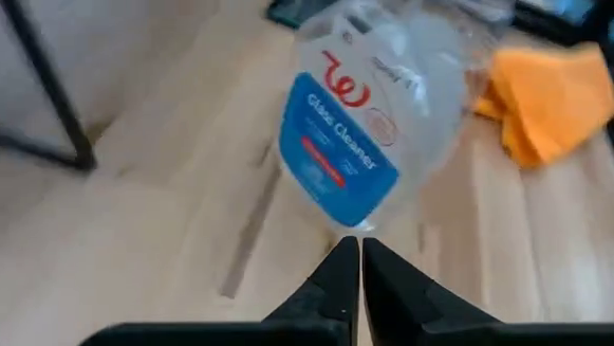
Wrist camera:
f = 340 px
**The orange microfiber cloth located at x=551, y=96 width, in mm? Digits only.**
135

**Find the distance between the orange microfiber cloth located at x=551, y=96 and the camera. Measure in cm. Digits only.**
34.6

